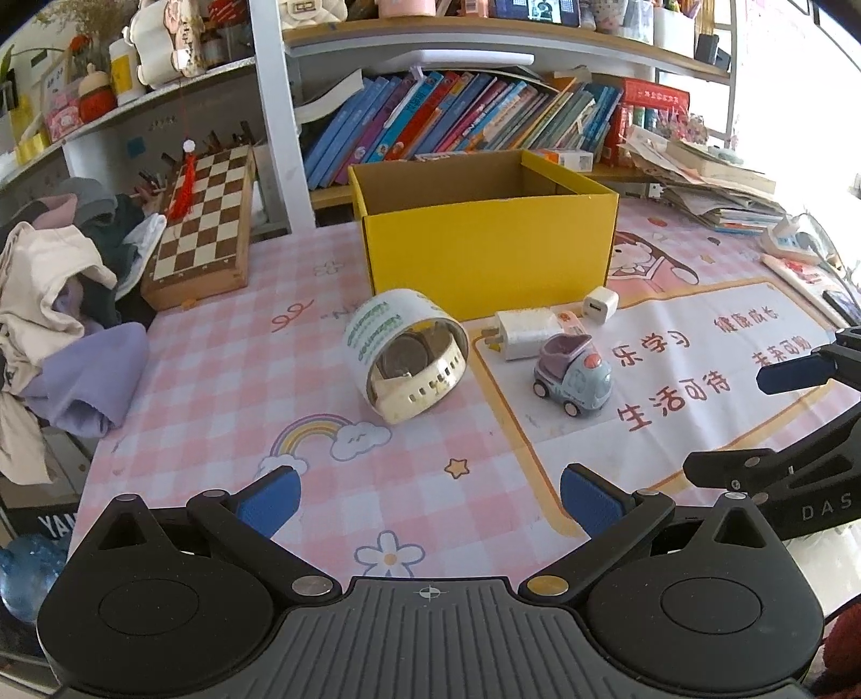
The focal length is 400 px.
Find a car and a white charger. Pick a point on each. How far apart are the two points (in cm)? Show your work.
Car: pixel (572, 375), depth ≈ 27.2 cm
White charger: pixel (602, 301), depth ≈ 35.2 cm
Difference in the image plane ≈ 9.2 cm
Depth difference = 35.2 - 27.2 = 8.0 cm
Distance = sqrt(difference in the image plane^2 + depth difference^2) = sqrt(9.2^2 + 8.0^2) = 12.2 cm
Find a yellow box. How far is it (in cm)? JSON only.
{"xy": [485, 234], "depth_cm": 32.1}
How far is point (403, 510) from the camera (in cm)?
23.8
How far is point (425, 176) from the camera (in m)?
0.47
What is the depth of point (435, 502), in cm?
24.1
